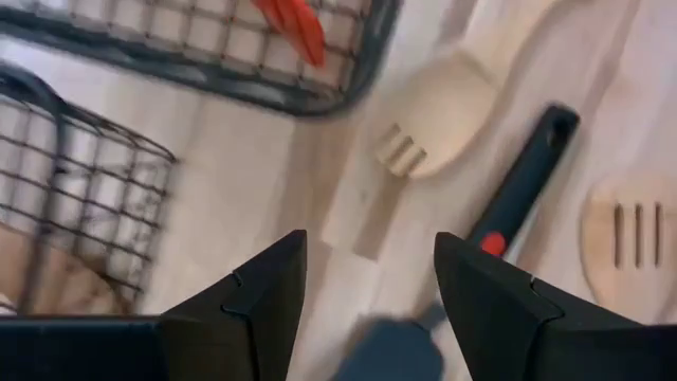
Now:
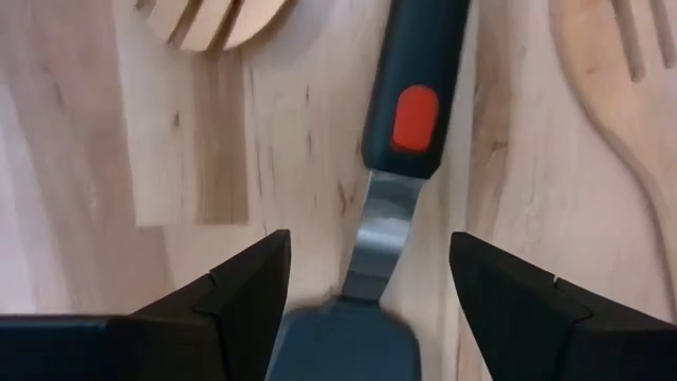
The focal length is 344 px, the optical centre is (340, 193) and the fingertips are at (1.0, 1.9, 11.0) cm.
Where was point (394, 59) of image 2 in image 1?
[491, 216]
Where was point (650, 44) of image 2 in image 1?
[630, 251]
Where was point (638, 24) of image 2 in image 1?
[625, 237]
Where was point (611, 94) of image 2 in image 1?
[601, 269]
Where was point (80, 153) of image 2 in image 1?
[309, 194]
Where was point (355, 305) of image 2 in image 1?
[419, 331]
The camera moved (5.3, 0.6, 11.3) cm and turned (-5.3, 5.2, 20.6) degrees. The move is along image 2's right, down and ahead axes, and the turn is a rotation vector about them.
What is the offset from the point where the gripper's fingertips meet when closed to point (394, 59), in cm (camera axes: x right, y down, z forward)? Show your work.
Match in image 1: (491, 216)
Lens distortion: small
With the camera's turn undone = (491, 216) rotated by (5.3, -5.2, -20.6) degrees = (449, 137)
Parallax in y = 137 − 59 = 78 px
Pixels from centre = 137 − 193 = -56 px
Depth = (focal length × move down − pixels from centre × move ahead) / parallax = (344 × 0.6 − (-56) × 11.3) / 78 = (206.4 − (-632.8)) / 78 = 839.2 / 78 = 10.8 cm
Right of the camera = (x − centre x) × depth / focal length = (394 − 340) × 10.8 / 344 = 1.7 cm
Down from the camera = (y − centre y) × depth / focal length = (59 − 193) × 10.8 / 344 = -4.2 cm
Offset = (right, down, depth) − fingertips = (1.7, -4.2, 10.8) − (1.0, 1.9, 11.0) = (0.7, -6.1, -0.2) cm
Between the fingers? no
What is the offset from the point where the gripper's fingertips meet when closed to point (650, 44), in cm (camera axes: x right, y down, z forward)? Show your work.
Match in image 1: (630, 251)
Lens distortion: small
With the camera's turn undone = (630, 251) rotated by (5.3, -5.2, -20.6) degrees = (578, 123)
Parallax in y = 123 − 44 = 79 px
Pixels from centre = 123 − 193 = -70 px
Depth = (focal length × move down − pixels from centre × move ahead) / parallax = (344 × 0.6 − (-70) × 11.3) / 79 = (206.4 − (-791)) / 79 = 997.4 / 79 = 12.6 cm
Right of the camera ≈ 11.5 cm
Down from the camera ≈ -5.5 cm
Offset = (right, down, depth) − fingertips = (11.5, -5.5, 12.6) − (1.0, 1.9, 11.0) = (10.5, -7.4, 1.6) cm
Between the fingers? no
